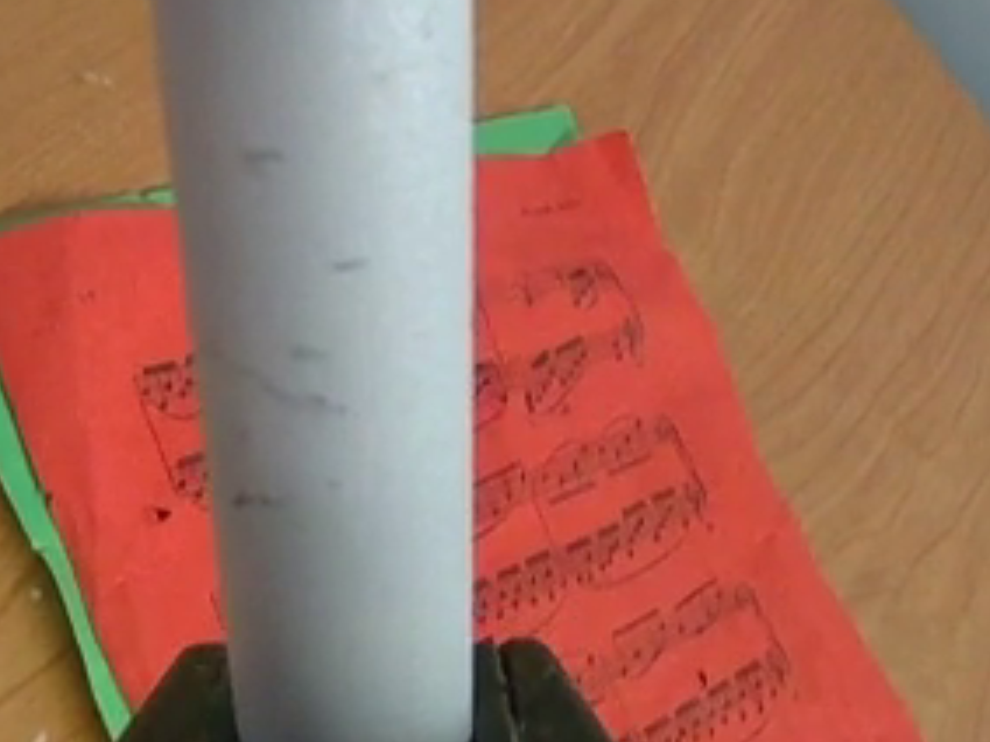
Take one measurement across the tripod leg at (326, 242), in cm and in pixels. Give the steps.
True size ≈ 1.2 cm
Edge pixels: (182, 242), (469, 243)
Size in pixels = √((469 - 182)² + (243 - 242)²) = 287 px
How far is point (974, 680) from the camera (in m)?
0.395
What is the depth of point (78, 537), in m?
0.259
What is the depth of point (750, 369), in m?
0.402
